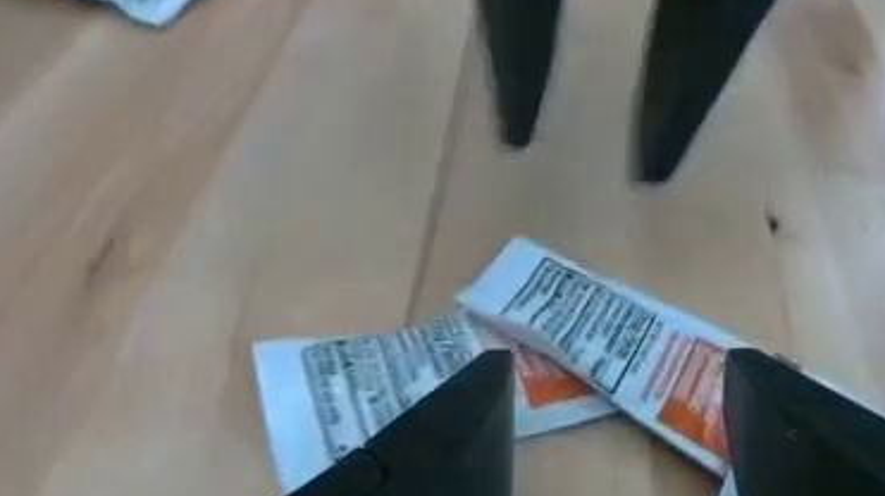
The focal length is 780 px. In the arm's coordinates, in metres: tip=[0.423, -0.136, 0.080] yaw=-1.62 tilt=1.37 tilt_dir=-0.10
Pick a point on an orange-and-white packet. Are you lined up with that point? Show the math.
Orange-and-white packet: pixel (614, 335)
Going straight down, the gripper lands at: (589, 490)
Error right in the image ≈ 0.004 m
Error up in the image ≈ 0.029 m
Image right, in the arm's axes = (cos(yaw), sin(yaw)) = (cos(-1.62), sin(-1.62)) = (-0.049, -0.999)
Image up, in the arm's axes = (-sin(yaw), cos(yaw)) = (0.999, -0.049)
Move = error right × image right + error up × image up = 0.004 × (-0.049, -0.999) + 0.029 × (0.999, -0.049) = (0.029, -0.005) m
Target = tip + move = (0.423, -0.136) + (0.029, -0.005) = (0.452, -0.141) m
Distance to move = √(0.029² + (-0.005)²) = 0.029 m
Lined up (within 0.02 m)? 0.029 ≥ 0.02, so no
